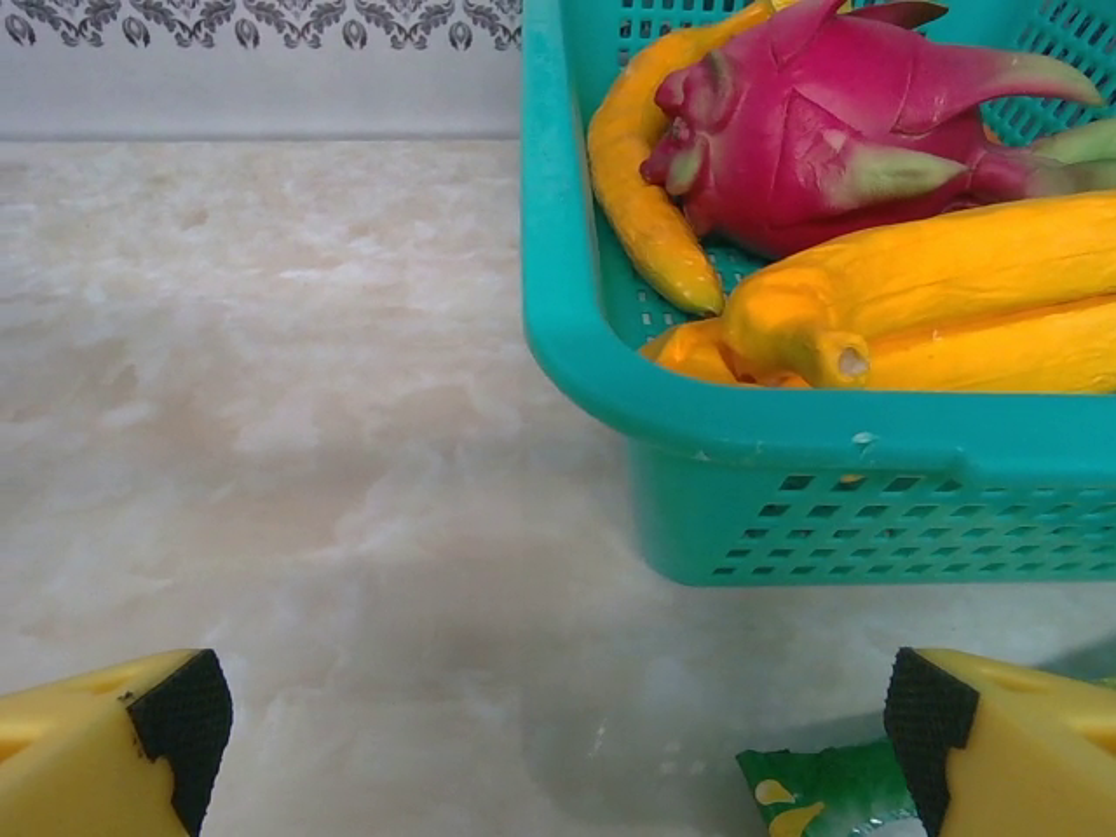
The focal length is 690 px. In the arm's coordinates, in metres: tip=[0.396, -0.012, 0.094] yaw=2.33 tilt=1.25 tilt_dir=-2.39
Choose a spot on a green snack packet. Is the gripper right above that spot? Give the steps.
Green snack packet: pixel (820, 794)
Going straight down, the gripper lands: below the image
Gap right in the image ≈ 0.057 m
Gap up in the image ≈ 0.006 m
Image right, in the arm's axes = (cos(yaw), sin(yaw)) = (cos(2.33), sin(2.33)) = (-0.688, 0.725)
Image up, in the arm's axes = (-sin(yaw), cos(yaw)) = (-0.725, -0.688)
Move = gap right × image right + gap up × image up = 0.057 × (-0.688, 0.725) + 0.006 × (-0.725, -0.688) = (-0.044, 0.037) m
New position = tip + move = (0.396, -0.012) + (-0.044, 0.037) = (0.352, 0.025) m
Distance to move = √((-0.044)² + 0.037²) = 0.057 m
Lined up (within 0.02 m)? 0.057 ≥ 0.02, so no
